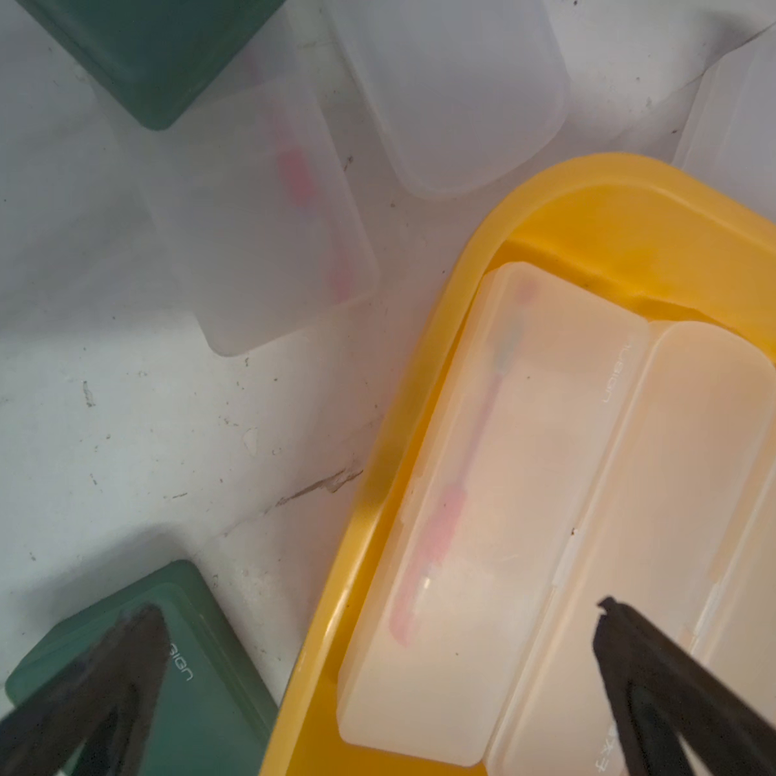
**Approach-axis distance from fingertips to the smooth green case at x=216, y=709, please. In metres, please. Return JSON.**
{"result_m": 0.036}

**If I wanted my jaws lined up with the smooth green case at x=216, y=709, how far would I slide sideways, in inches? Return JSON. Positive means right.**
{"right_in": -2.7}

